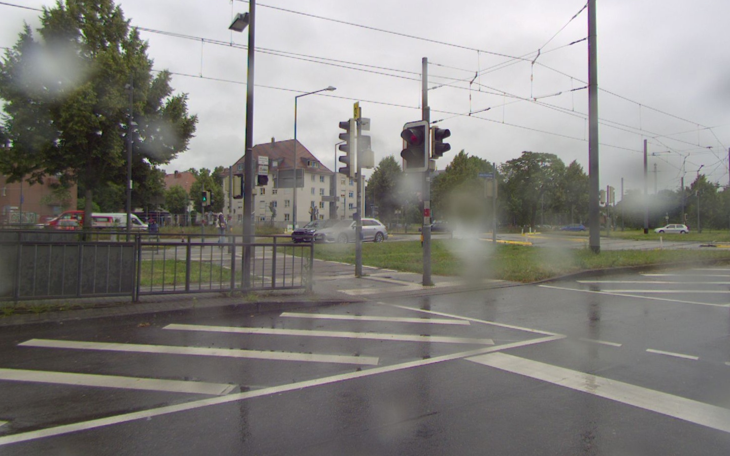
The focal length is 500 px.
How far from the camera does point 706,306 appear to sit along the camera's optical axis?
8125 mm

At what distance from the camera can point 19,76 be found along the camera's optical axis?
24.1 meters

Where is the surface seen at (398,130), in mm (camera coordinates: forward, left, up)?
(9792, -655, 1839)

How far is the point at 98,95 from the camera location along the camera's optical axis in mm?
24773

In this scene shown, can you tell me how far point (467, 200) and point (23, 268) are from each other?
75153mm

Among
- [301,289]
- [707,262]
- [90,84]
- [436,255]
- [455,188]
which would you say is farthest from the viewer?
[455,188]

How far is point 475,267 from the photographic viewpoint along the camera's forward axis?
12234mm

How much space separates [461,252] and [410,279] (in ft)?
26.5

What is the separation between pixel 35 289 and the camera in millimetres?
6337

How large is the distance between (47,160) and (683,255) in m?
28.3

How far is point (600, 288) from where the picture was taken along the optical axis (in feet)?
31.7

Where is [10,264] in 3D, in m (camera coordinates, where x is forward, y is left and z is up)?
(6.16, 4.48, -0.44)

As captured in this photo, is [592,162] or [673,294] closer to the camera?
[673,294]

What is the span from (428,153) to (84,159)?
2397cm

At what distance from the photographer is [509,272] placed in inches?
443

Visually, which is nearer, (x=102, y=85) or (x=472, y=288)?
(x=472, y=288)

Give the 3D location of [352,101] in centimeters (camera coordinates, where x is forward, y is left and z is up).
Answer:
(1222, 33, 300)

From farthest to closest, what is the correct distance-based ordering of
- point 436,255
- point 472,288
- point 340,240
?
1. point 340,240
2. point 436,255
3. point 472,288

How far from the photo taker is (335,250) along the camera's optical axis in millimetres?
19642

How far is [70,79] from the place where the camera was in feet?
79.9

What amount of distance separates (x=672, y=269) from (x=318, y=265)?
346 inches

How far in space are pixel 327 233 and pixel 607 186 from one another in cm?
2235

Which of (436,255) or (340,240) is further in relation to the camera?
(340,240)
